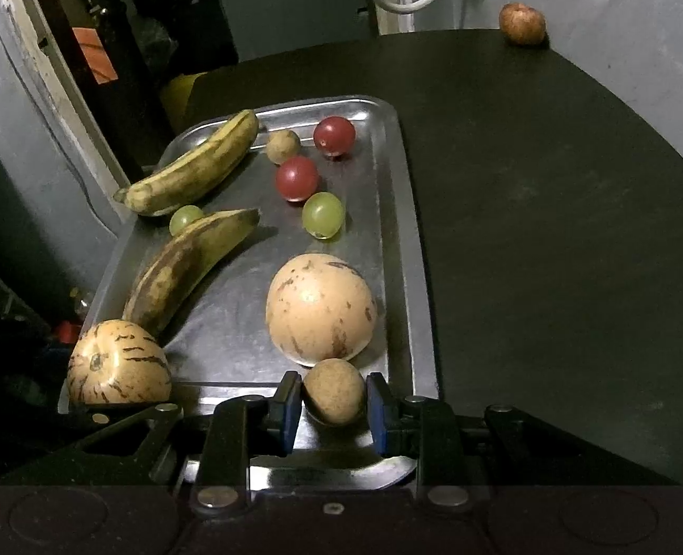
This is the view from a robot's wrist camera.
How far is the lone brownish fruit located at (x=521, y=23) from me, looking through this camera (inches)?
15.3in

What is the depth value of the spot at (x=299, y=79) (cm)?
40.6cm

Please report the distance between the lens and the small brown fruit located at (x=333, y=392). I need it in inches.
5.1in

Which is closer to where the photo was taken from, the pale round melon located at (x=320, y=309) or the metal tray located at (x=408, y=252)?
the pale round melon

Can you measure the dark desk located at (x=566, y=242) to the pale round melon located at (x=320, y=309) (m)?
0.168m

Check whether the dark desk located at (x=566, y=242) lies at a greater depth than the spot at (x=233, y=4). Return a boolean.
false

